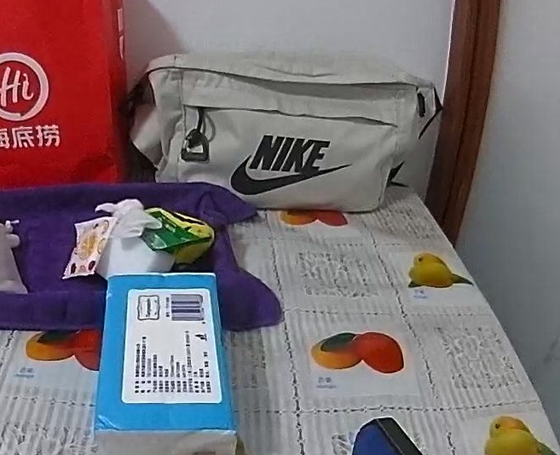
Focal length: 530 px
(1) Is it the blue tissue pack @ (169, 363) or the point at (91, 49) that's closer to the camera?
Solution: The blue tissue pack @ (169, 363)
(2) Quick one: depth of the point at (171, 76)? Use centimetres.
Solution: 59.0 cm
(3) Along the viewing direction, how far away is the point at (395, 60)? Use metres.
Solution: 0.750 m
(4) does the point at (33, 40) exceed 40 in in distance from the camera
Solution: No
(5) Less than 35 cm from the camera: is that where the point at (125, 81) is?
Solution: No
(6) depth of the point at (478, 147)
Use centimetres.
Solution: 77.7 cm
